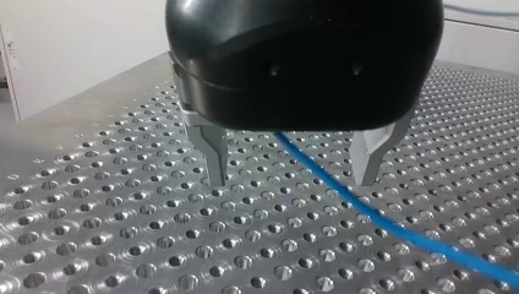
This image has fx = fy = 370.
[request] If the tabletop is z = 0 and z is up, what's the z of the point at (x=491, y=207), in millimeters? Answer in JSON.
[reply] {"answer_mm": 0}
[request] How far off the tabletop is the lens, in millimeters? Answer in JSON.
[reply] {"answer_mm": 134}
